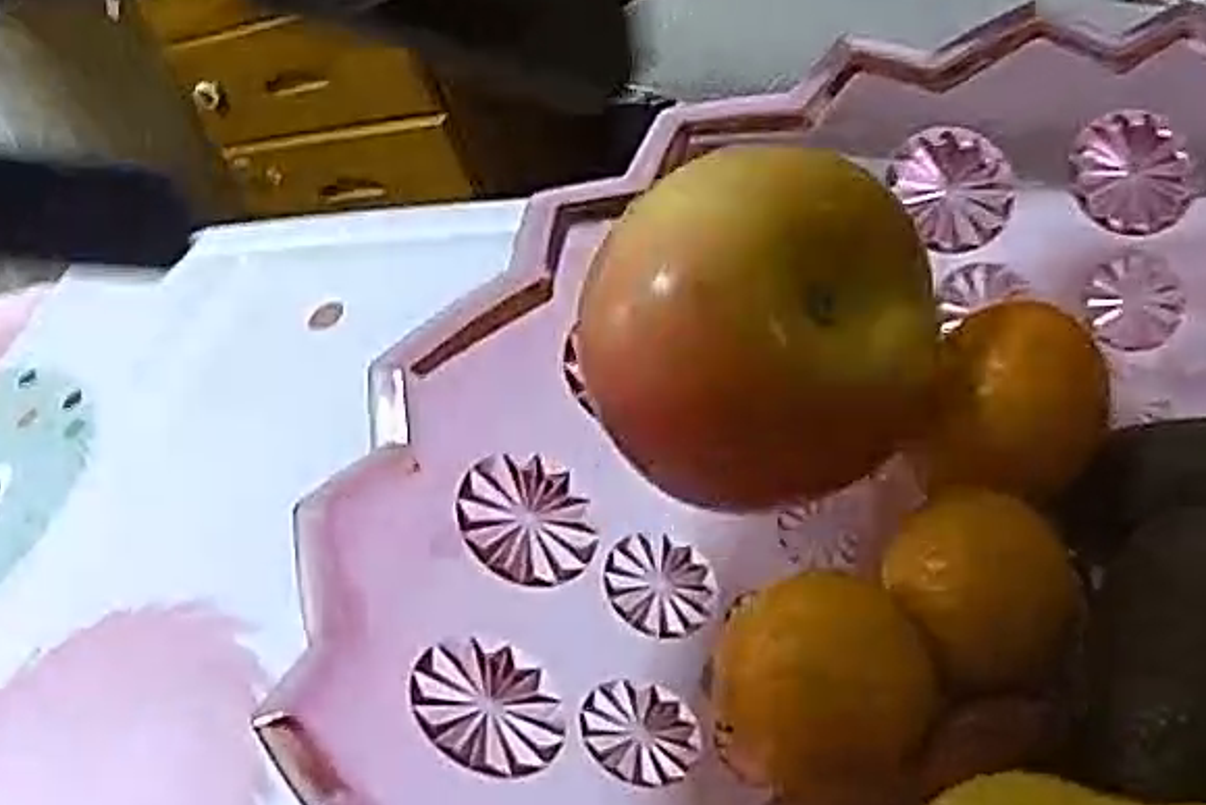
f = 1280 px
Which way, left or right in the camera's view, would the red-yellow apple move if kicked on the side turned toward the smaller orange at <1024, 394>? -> Left
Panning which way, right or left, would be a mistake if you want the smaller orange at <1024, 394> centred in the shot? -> Left
